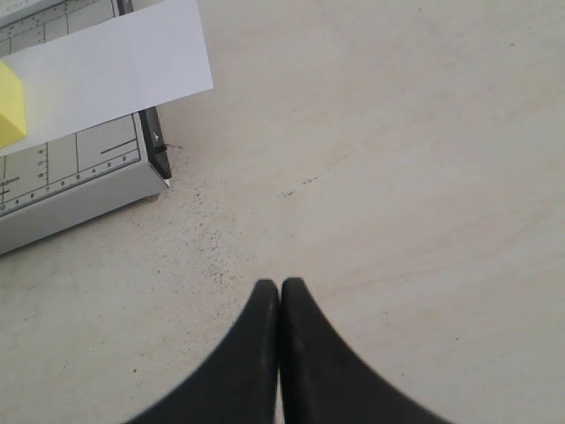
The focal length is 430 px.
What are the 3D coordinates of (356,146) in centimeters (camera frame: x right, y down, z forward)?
(4.8, -3.1, 27.8)

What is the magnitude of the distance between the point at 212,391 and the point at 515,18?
0.33 meters

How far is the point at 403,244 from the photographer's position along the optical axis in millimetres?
239

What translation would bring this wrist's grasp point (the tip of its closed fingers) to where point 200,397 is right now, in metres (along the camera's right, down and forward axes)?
(-0.011, -0.002, -0.055)

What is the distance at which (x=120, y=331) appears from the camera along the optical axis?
0.825ft

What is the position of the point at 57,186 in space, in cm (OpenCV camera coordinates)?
(-13.5, -0.5, 26.6)

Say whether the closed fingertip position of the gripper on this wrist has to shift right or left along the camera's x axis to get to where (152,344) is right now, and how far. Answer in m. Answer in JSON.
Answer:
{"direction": "left", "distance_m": 0.071}

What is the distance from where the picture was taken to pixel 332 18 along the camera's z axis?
34.2 centimetres

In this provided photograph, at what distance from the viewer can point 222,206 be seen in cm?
27.8

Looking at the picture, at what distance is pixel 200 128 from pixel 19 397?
0.648ft

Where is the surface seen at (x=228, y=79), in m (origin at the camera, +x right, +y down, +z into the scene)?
(-0.041, -0.089, 0.335)

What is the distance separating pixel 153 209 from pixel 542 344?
0.756ft

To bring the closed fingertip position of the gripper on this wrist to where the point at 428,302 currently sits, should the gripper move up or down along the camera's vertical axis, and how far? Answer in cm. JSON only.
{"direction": "down", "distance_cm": 2.3}

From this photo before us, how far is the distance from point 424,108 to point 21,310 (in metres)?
0.28

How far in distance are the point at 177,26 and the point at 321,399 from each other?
0.31 meters

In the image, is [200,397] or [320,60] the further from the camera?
[320,60]

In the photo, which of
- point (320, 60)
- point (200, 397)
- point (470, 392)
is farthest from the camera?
point (320, 60)

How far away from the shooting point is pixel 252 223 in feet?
0.88

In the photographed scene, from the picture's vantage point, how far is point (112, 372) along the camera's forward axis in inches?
9.46

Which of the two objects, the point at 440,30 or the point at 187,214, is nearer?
the point at 187,214

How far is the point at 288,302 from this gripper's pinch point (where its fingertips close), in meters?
0.02

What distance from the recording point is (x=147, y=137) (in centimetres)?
27.2

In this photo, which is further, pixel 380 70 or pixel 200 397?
pixel 380 70

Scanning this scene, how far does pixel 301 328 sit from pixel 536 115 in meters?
0.24

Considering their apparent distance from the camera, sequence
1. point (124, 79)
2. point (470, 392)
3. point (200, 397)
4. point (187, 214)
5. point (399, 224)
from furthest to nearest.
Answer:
1. point (124, 79)
2. point (187, 214)
3. point (399, 224)
4. point (470, 392)
5. point (200, 397)

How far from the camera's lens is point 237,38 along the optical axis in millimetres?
357

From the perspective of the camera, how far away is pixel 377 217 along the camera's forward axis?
25.0 centimetres
